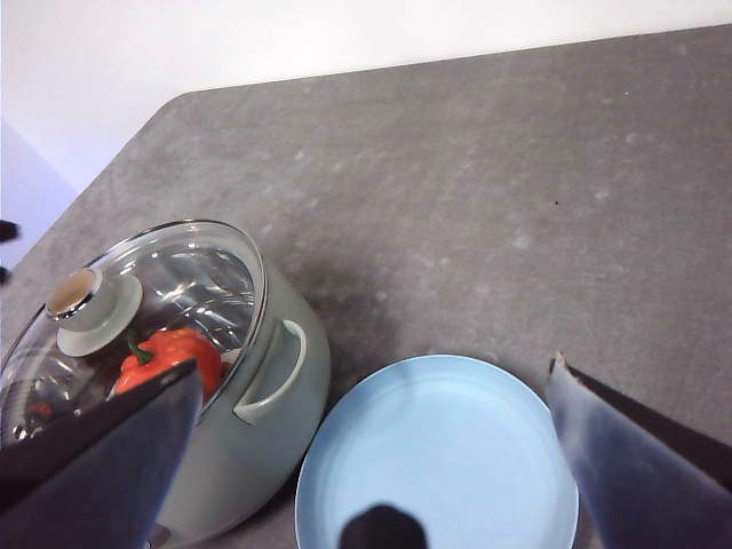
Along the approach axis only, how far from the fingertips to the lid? around 20.4 centimetres
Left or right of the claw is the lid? left
